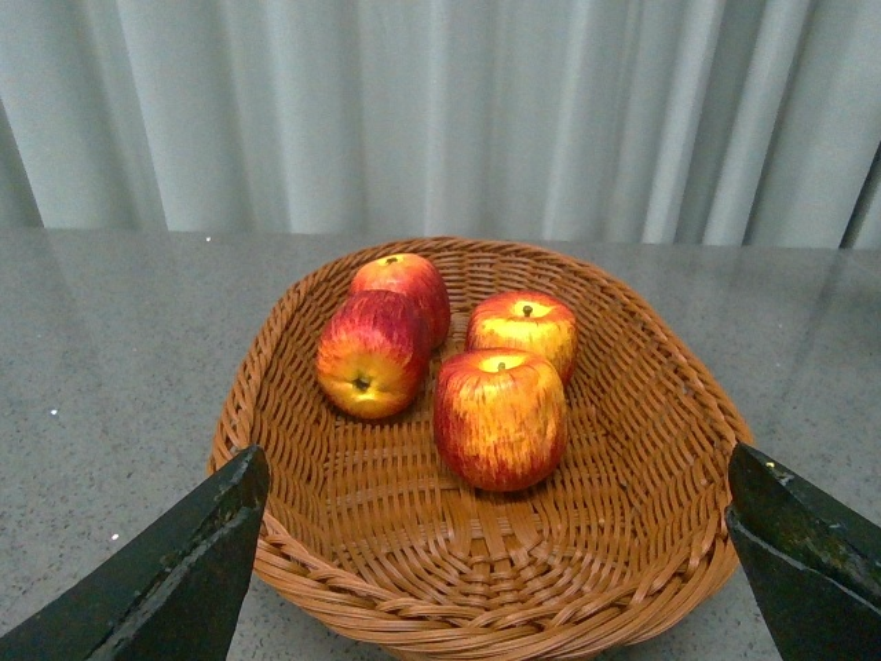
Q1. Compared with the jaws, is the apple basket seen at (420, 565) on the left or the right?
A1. Left

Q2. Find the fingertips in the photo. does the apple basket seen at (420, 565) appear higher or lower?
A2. Lower

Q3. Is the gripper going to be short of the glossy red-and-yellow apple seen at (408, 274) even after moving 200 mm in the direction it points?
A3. Yes

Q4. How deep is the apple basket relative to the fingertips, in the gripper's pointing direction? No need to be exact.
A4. 83 mm

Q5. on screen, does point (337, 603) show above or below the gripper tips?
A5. Below

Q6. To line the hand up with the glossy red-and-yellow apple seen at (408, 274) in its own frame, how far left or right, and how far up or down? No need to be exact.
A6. Left: 30 mm, down: 76 mm

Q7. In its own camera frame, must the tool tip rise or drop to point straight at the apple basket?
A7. Down

